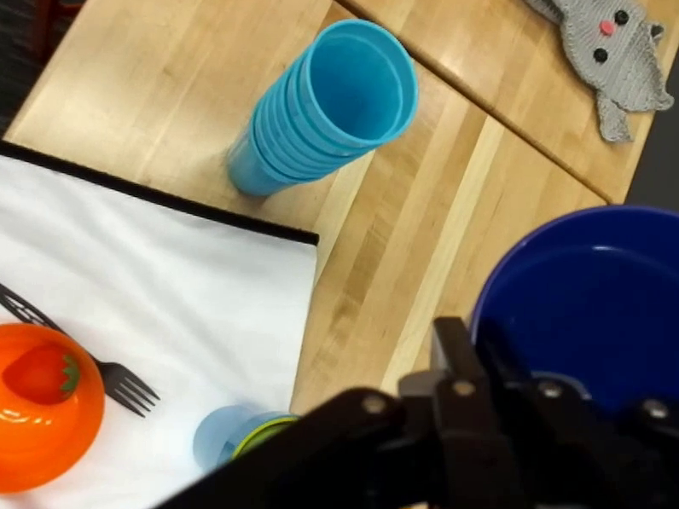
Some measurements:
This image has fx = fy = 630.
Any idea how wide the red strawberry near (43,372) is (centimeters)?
4.4 centimeters
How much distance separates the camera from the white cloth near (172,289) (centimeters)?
53.5 centimeters
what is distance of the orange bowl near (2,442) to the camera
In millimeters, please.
467 millimeters
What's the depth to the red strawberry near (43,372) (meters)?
0.460 meters
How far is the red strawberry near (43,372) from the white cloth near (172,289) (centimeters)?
12.1 centimeters
